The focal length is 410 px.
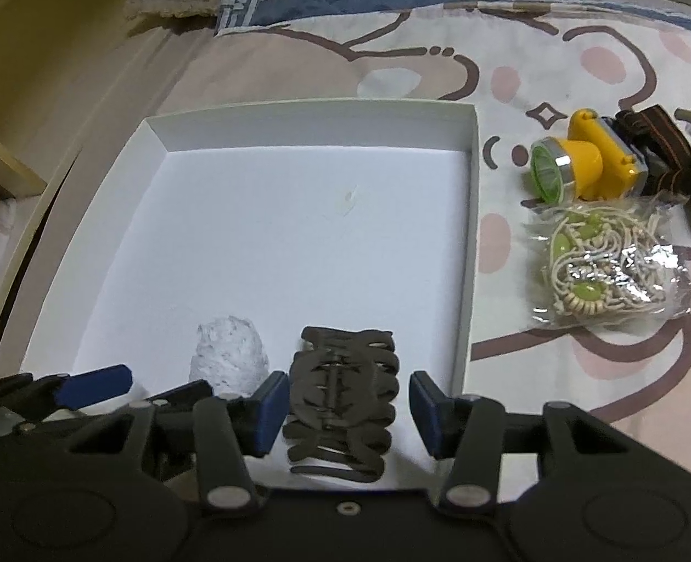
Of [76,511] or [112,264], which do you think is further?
[112,264]

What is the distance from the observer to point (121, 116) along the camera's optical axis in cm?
49.3

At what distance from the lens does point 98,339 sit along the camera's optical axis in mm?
306

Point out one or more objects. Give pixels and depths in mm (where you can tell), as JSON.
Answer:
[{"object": "patterned bed sheet", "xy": [431, 62], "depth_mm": 359}, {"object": "yellow headlamp", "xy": [585, 164], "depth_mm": 234}, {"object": "bagged bead necklace", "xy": [607, 266]}]

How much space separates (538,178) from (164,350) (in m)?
0.306

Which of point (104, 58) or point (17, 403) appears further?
point (104, 58)

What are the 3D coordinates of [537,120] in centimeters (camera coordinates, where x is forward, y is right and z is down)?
(30.3, 16.2, -13.6)

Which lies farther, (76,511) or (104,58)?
(104,58)

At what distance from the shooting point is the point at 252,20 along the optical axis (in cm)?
46.9

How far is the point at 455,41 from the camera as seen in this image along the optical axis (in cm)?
35.8

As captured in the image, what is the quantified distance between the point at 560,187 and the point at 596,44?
20.5cm

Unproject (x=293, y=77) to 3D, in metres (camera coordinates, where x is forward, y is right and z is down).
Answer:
(0.402, -0.057, -0.219)

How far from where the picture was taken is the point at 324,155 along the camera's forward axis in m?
0.340

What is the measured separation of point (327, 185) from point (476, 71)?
185 millimetres

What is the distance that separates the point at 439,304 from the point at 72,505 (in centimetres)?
23.8

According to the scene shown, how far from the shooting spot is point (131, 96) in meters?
0.510

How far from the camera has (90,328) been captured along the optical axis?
0.313 meters

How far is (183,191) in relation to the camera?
0.361m
